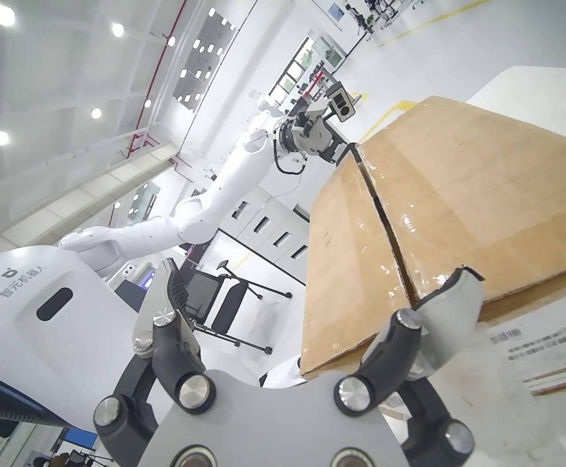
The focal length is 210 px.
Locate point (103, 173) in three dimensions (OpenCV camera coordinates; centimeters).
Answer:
(-358.0, -138.5, 418.6)

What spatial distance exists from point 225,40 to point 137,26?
1539 millimetres

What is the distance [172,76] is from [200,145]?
57.53 inches

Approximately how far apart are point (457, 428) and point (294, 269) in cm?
109.7

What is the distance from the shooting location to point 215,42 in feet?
12.803

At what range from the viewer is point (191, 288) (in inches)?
67.78

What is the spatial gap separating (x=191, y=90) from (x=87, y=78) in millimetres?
1889

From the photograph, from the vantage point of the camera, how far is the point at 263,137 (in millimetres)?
485

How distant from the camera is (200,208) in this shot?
0.562 meters

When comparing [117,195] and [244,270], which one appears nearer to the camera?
[244,270]

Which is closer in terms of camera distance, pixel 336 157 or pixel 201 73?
pixel 336 157

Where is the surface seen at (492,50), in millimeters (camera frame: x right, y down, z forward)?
(1501, -1361, 1278)

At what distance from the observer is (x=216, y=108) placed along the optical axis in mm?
4473

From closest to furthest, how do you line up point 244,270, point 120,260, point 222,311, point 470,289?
point 470,289 < point 120,260 < point 222,311 < point 244,270

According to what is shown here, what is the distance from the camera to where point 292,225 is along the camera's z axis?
3.298 ft

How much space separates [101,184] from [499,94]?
541.5 cm

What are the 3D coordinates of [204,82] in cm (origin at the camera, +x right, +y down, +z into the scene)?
(-160.6, -336.3, 431.2)

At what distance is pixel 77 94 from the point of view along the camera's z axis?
3.092 metres

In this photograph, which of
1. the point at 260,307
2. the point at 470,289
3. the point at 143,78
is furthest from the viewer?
the point at 143,78

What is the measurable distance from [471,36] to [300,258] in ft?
7.949

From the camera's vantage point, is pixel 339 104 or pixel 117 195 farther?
pixel 117 195

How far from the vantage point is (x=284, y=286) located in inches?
70.38

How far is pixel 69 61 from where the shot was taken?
8.720 ft
